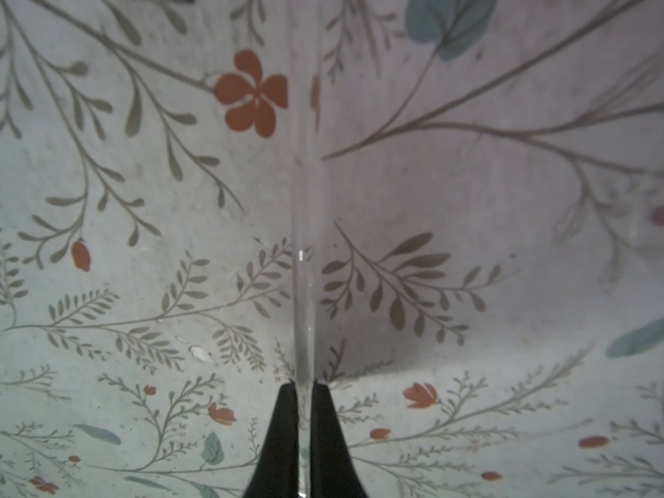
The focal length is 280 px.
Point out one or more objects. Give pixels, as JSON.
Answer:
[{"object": "thin clear rod", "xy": [304, 258]}]

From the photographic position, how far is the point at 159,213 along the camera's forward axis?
80 millimetres

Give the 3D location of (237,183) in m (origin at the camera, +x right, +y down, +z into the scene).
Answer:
(-0.027, -0.017, 0.075)

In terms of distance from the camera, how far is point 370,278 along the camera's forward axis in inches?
3.33

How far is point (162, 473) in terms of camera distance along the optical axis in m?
0.140

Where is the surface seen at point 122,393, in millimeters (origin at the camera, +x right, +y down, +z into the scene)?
(-93, 60, 116)

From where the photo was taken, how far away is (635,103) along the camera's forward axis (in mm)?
64

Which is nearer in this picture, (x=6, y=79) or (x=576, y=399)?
(x=6, y=79)

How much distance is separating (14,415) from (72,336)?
80mm

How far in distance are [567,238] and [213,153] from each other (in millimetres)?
94

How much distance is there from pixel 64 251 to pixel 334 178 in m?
0.096

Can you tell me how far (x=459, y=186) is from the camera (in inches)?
2.85

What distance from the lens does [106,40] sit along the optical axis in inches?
2.43

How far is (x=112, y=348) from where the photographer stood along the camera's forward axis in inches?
4.13

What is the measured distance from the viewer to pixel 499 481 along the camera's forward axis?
4.70 inches

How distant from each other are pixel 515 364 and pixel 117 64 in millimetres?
139

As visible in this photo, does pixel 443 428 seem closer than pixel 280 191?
No
